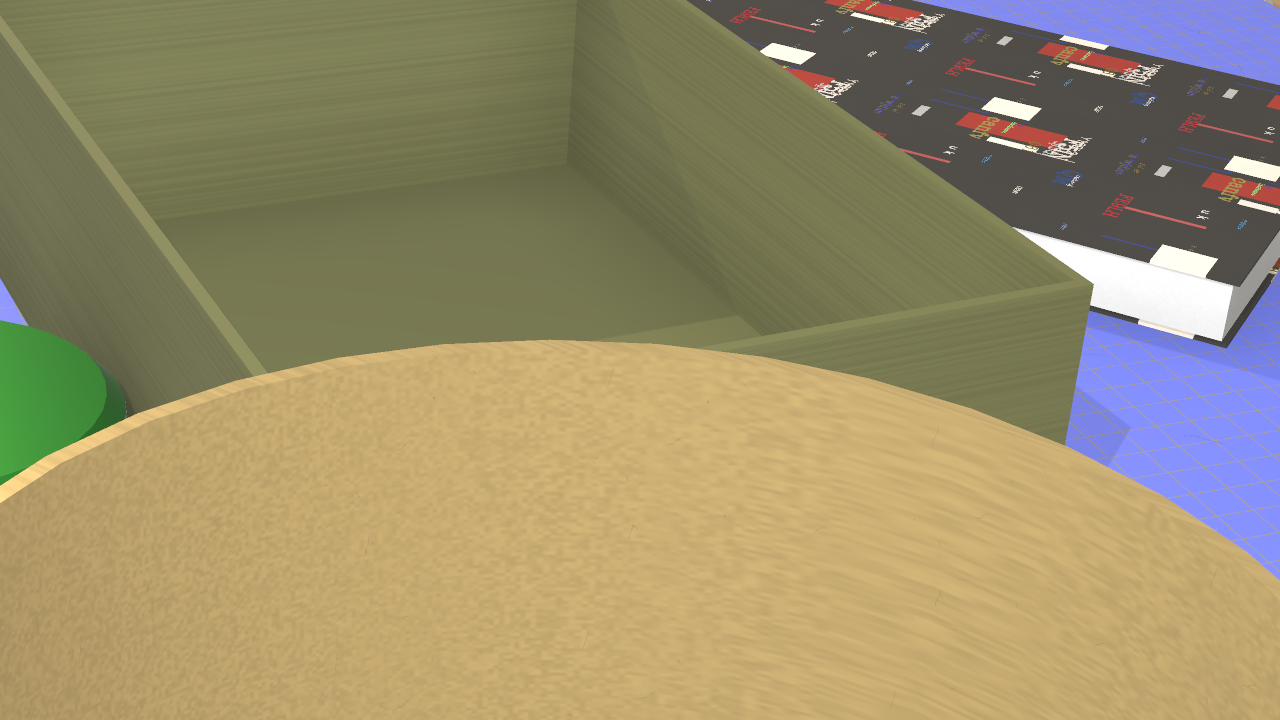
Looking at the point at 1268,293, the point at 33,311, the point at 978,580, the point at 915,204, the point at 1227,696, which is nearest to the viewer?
the point at 1227,696

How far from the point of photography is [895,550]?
1.265 ft

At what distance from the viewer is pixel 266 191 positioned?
685mm

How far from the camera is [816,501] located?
0.388 meters

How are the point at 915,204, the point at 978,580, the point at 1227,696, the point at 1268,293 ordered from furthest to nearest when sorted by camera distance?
the point at 1268,293 → the point at 915,204 → the point at 978,580 → the point at 1227,696

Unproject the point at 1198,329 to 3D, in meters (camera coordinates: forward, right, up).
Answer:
(0.659, 0.155, 0.008)

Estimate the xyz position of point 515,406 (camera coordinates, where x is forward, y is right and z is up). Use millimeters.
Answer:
(384, -20, -8)

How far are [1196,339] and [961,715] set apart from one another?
0.295 m

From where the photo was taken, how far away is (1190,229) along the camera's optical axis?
2.220ft

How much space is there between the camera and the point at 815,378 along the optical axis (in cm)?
37.9

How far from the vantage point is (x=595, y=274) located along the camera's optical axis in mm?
662

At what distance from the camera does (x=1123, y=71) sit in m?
0.788

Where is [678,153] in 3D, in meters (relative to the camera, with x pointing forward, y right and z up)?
(0.662, 0.011, 0.058)

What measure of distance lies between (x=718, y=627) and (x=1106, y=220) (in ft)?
1.023

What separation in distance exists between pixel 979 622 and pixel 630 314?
0.891 ft

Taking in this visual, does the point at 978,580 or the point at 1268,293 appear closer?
the point at 978,580

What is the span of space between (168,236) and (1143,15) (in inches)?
16.26

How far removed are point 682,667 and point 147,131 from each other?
0.312m

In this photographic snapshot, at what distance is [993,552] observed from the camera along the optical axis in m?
0.375

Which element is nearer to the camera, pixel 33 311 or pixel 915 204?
pixel 915 204

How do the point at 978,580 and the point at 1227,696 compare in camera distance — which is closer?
the point at 1227,696

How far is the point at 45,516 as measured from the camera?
33.9cm

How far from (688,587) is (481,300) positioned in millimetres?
253
